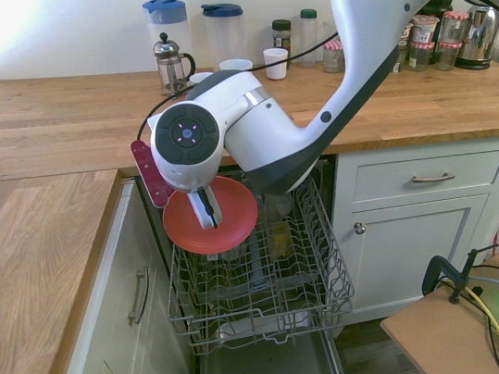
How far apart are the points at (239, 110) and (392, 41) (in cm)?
19.7
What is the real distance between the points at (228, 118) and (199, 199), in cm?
17.1
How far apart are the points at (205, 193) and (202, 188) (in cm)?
1.7
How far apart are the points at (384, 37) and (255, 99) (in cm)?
17.1
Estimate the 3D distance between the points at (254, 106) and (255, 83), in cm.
3.7
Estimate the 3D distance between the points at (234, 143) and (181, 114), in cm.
8.6
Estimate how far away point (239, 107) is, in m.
0.448
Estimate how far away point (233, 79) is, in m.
0.462
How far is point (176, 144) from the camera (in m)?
0.402
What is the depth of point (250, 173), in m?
0.484
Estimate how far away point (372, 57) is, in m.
0.416
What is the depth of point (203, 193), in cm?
55.5
